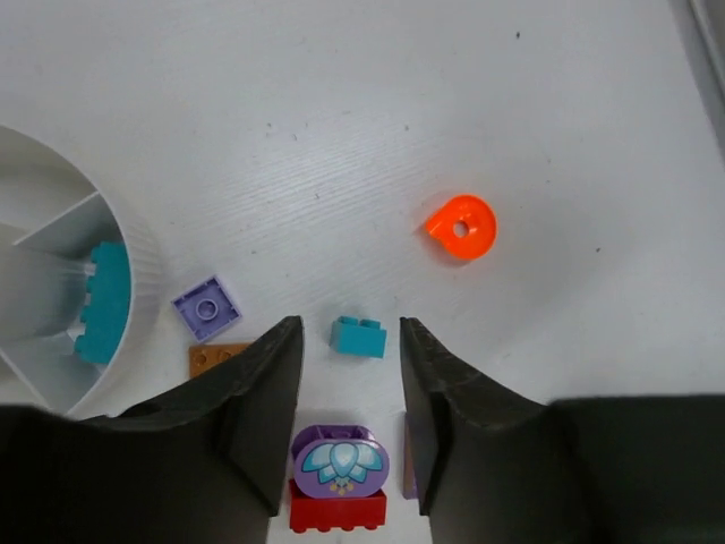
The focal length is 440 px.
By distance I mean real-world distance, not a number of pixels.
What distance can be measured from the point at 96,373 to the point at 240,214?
0.429ft

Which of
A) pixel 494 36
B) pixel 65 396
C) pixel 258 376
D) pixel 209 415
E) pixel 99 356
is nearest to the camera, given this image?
pixel 209 415

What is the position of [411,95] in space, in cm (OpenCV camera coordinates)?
(3.5, -13.8, 33.5)

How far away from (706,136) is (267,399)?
0.479m

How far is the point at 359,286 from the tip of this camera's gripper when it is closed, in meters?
0.174

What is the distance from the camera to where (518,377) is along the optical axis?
353 mm

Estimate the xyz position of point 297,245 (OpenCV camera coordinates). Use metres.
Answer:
(-0.048, -0.023, 0.313)

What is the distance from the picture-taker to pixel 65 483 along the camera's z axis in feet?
0.125

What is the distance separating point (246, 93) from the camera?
0.306 meters

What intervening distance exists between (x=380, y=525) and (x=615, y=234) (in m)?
0.299

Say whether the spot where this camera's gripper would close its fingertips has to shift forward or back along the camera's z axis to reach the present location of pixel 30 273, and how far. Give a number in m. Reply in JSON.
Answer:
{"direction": "forward", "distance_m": 0.047}

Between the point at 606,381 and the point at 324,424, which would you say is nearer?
the point at 324,424

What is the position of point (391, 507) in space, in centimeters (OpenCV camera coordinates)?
(1.9, 16.9, 32.6)

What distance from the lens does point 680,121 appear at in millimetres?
396

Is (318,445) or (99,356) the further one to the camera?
(318,445)

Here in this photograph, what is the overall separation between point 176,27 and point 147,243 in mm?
155

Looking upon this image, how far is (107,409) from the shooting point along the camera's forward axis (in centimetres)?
28.2

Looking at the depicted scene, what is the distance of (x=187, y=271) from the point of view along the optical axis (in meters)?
0.295

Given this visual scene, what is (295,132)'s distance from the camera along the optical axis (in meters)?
0.314

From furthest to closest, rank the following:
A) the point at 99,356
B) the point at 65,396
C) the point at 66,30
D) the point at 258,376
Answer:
1. the point at 66,30
2. the point at 99,356
3. the point at 65,396
4. the point at 258,376

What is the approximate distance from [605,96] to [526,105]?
7.9cm

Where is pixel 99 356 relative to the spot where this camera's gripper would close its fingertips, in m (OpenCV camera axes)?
(-0.131, 0.024, 0.077)

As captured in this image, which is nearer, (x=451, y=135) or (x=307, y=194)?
(x=307, y=194)

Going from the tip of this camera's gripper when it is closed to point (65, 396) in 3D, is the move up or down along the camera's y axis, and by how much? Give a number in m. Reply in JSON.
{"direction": "down", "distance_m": 0.038}

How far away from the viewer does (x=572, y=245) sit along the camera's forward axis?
0.366 m

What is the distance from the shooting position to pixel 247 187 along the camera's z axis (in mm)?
305

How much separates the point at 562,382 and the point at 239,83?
0.337 meters
